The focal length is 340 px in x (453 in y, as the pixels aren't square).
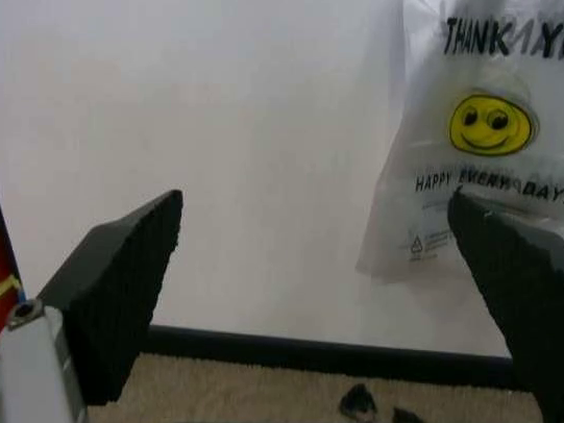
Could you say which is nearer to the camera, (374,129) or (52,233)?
(374,129)

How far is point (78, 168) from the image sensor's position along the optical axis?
1.808 feet

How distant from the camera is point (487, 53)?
0.421 m

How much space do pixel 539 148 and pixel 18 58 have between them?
2.409ft

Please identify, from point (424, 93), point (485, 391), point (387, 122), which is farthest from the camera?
point (485, 391)

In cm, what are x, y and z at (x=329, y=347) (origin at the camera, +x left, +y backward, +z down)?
(-8.7, -60.8, 18.2)

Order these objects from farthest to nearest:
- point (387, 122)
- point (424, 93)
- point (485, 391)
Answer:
1. point (485, 391)
2. point (387, 122)
3. point (424, 93)

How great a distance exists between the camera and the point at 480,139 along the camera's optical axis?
17.65 inches

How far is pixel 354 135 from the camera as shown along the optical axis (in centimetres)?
49.1

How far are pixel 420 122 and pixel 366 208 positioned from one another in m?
0.158

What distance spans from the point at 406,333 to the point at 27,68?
0.684 metres

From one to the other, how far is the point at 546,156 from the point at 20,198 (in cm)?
79.9

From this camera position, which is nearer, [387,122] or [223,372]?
[387,122]

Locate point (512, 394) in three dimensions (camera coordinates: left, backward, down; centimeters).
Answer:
(-40.5, -59.0, 24.1)

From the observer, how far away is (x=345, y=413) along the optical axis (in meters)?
0.565

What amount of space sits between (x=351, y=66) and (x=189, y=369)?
1.587 ft

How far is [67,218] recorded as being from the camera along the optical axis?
0.584 metres

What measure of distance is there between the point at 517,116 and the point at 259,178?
35.4 centimetres

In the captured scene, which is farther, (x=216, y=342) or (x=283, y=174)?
(x=216, y=342)

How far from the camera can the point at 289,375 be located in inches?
24.37

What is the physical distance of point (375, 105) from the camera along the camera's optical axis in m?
0.474

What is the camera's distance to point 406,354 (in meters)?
0.597

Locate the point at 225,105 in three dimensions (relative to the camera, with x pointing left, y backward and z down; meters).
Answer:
(0.081, -0.496, -0.116)
